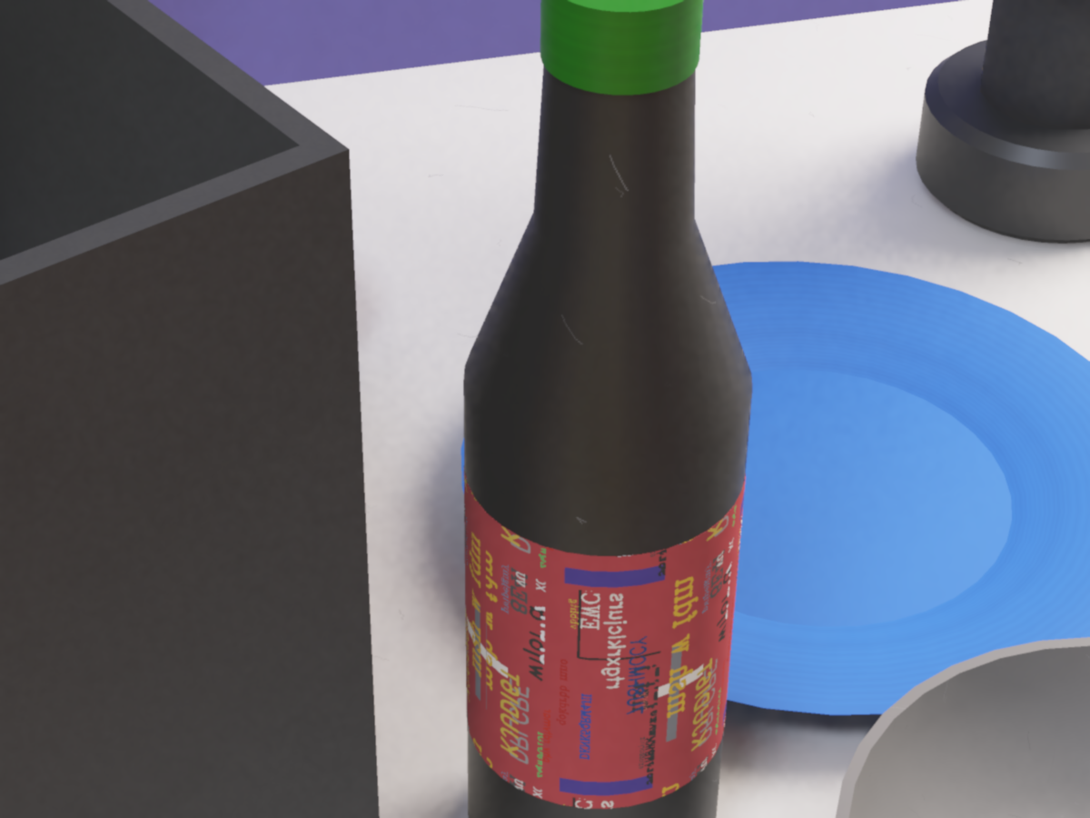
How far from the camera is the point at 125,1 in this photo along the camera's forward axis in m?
0.44

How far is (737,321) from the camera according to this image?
721 millimetres

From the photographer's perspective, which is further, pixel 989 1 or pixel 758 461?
pixel 989 1

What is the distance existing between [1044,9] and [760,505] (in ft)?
0.65

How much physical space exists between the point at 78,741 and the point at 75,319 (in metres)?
0.09

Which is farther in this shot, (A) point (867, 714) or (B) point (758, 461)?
(B) point (758, 461)

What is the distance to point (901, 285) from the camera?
731 millimetres

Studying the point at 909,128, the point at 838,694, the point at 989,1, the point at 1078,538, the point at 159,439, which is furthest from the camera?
the point at 989,1

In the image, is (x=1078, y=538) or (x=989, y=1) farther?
(x=989, y=1)

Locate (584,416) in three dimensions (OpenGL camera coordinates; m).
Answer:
(0.008, -0.002, -0.461)

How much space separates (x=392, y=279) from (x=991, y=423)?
0.645ft

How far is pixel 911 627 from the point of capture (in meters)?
0.62

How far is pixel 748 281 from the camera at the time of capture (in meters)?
0.73

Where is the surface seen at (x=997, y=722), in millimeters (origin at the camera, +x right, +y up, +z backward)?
(111, -77, -575)

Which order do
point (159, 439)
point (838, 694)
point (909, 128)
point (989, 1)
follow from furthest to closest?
point (989, 1) > point (909, 128) > point (838, 694) > point (159, 439)

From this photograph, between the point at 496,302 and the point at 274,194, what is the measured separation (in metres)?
0.09

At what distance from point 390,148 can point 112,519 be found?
42.2 centimetres

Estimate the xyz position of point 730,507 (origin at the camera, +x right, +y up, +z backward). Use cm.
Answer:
(3.9, -2.1, -49.0)

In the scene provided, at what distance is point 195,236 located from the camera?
1.278ft

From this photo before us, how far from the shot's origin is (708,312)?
0.47 meters

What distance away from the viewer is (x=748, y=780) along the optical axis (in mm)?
586

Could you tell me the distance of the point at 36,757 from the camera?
16.84 inches

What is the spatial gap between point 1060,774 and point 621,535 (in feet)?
0.53
